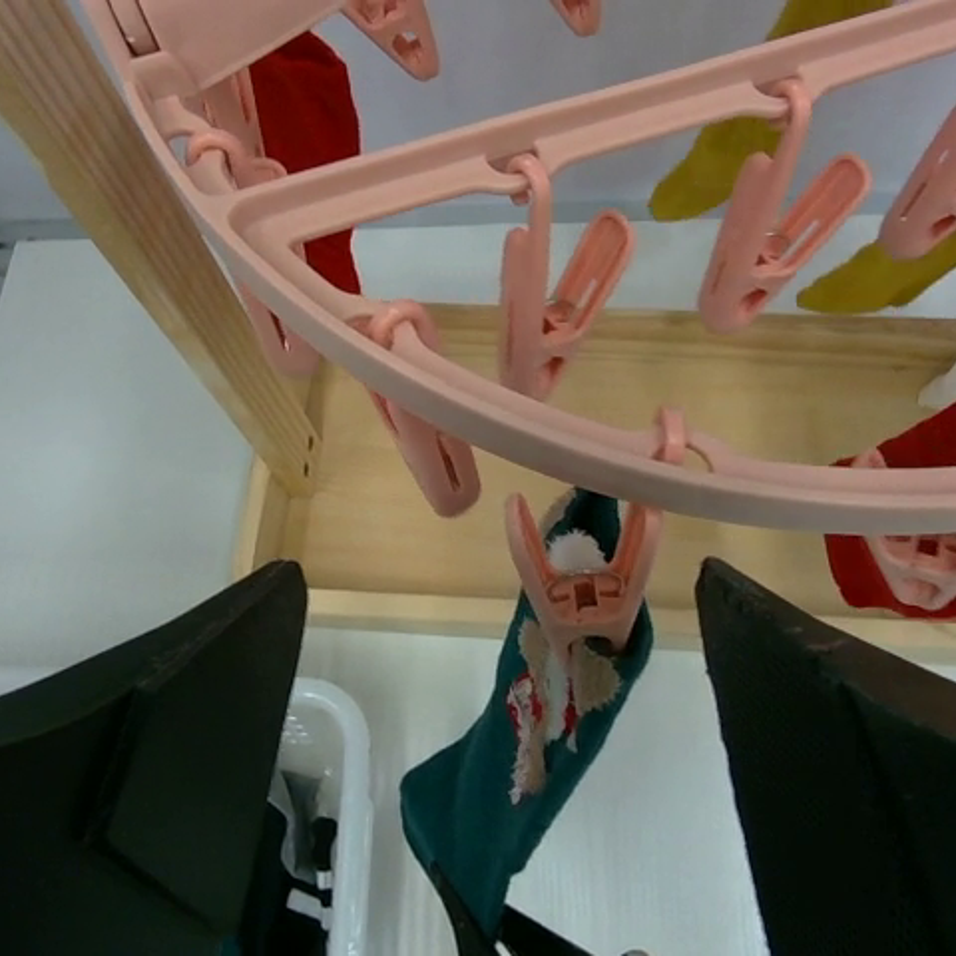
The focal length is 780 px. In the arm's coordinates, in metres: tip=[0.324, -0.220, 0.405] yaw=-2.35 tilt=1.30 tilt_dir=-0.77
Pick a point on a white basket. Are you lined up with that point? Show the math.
White basket: at (325, 741)
Going straight down, the gripper lands at: (515, 758)
Error right in the image ≈ -0.109 m
Error up in the image ≈ 0.004 m
Image right, in the arm's axes = (cos(yaw), sin(yaw)) = (cos(-2.35), sin(-2.35)) = (-0.703, -0.711)
Image up, in the arm's axes = (-sin(yaw), cos(yaw)) = (0.711, -0.703)
Move = error right · image right + error up · image up = -0.109 · (-0.703, -0.711) + 0.004 · (0.711, -0.703) = (0.079, 0.075) m
New position = tip + move = (0.324, -0.220) + (0.079, 0.075) = (0.403, -0.145) m
Length of the move = √(0.079² + 0.075²) = 0.109 m
Lined up (within 0.02 m)? 0.109 ≥ 0.02, so no
